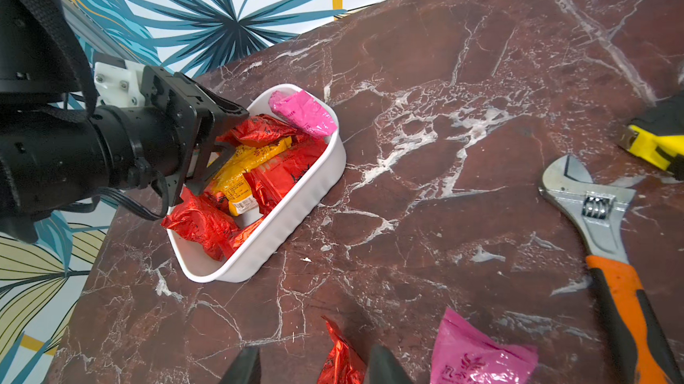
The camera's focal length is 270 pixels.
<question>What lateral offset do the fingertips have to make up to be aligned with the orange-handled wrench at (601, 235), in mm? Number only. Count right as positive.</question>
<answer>219</answer>
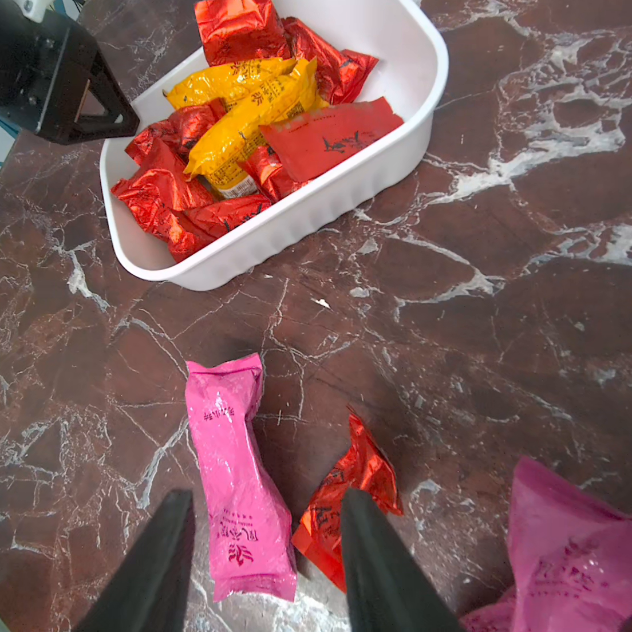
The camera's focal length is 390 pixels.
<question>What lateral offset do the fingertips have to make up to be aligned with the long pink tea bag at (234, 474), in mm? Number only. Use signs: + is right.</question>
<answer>-19</answer>
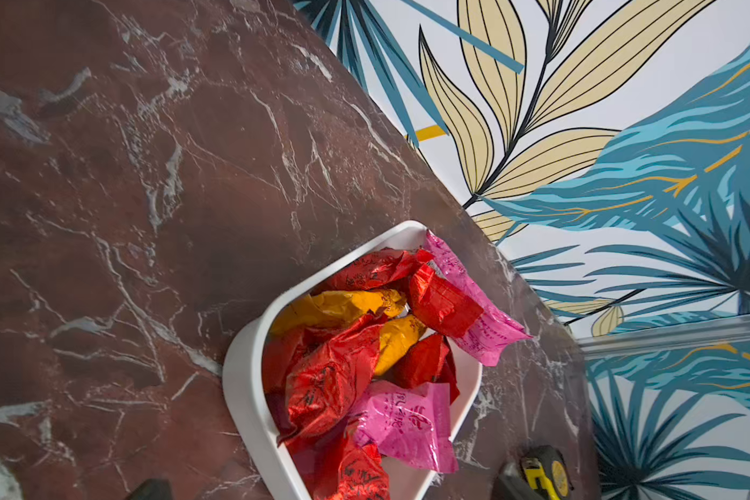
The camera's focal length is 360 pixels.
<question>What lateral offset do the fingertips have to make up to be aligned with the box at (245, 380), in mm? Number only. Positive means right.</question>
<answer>-45</answer>
